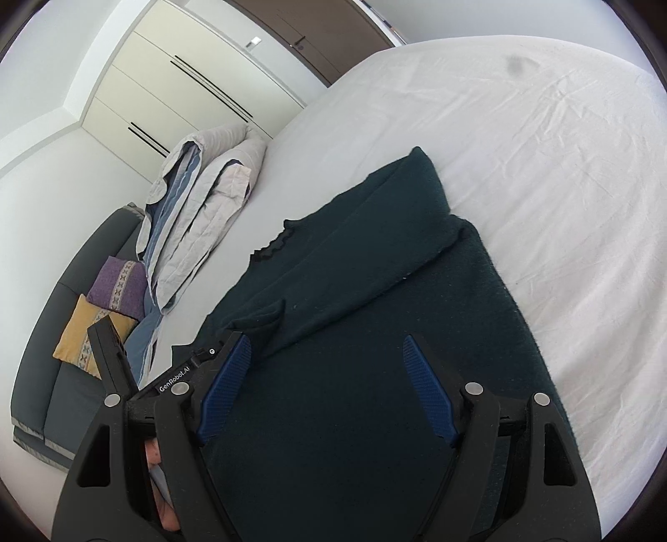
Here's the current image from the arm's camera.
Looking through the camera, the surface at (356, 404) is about 17.4 centimetres away.
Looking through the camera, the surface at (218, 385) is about 7.6 centimetres away.
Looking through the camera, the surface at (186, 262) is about 82.9 centimetres away.
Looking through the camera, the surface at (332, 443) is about 16.3 centimetres away.
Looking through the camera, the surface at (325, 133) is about 62.5 centimetres away.
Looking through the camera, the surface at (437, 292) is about 17.9 centimetres away.
